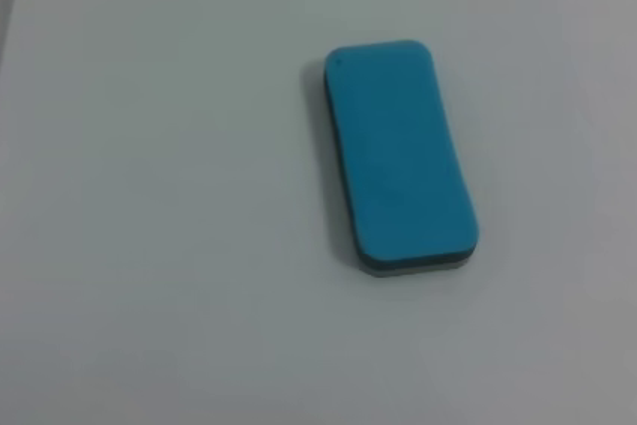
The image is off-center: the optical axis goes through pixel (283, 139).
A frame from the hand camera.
Input: How many cm is the eraser from the camera along each axis? The axes are x right, y down, z forward; give signed x, y, z.
Output: (5.2, 2.7, 37.1)
